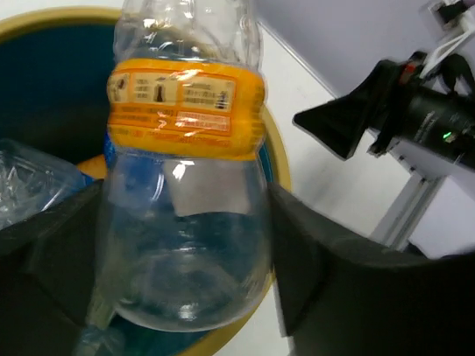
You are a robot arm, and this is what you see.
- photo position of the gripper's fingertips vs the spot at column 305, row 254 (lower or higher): Higher
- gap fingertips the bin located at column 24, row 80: 18.8 cm
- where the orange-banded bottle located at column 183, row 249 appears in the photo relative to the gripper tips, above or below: Below
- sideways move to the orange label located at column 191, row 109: Right by 0.3 cm
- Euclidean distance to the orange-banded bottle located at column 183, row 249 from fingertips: 4.2 cm
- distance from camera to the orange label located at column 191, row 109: 10.3 cm
